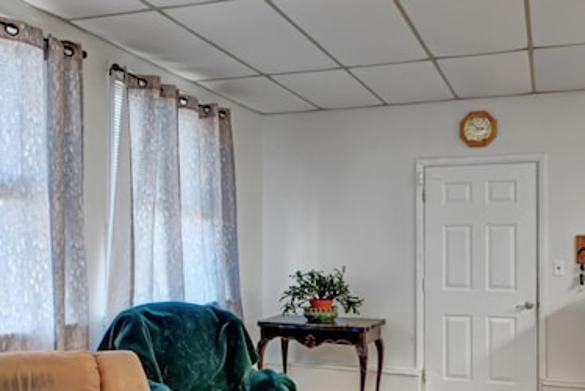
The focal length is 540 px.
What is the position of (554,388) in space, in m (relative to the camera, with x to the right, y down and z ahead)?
(1.97, 1.45, 3.77)

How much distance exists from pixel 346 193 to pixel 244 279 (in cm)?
114

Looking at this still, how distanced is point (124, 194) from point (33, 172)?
62cm

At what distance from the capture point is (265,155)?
5.00 metres

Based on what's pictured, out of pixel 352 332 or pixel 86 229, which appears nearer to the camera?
pixel 86 229

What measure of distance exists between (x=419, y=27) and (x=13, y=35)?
1946 millimetres

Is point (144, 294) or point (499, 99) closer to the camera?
point (144, 294)

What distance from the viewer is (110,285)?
3.12 metres

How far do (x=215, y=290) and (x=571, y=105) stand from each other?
2998 mm

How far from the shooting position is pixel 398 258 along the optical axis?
4422mm

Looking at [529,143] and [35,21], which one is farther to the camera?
[529,143]

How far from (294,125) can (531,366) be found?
2.83 meters

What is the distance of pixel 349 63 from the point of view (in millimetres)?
3519

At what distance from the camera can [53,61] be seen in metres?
2.84

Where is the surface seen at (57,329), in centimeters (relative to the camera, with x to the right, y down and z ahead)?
(-112, 65, 267)

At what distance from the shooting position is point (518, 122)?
4.11m

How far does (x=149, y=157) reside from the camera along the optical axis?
340 centimetres

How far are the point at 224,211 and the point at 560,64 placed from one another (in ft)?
8.28

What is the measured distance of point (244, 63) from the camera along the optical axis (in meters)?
3.60

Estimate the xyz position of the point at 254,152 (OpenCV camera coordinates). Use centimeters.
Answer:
(-32, -37, 488)

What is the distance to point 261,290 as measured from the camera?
15.8 ft
